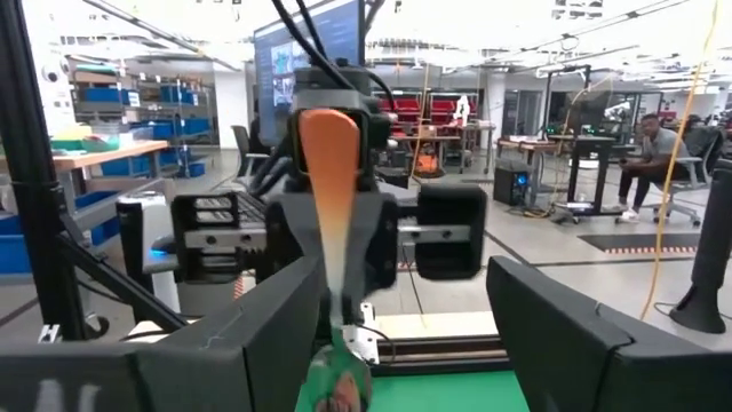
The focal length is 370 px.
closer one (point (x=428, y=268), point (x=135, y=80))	point (x=428, y=268)
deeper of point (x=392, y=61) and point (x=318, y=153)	point (x=392, y=61)
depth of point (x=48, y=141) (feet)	1.5
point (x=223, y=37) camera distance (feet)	15.6
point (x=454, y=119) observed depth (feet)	17.1
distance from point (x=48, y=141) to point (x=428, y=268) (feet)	1.7
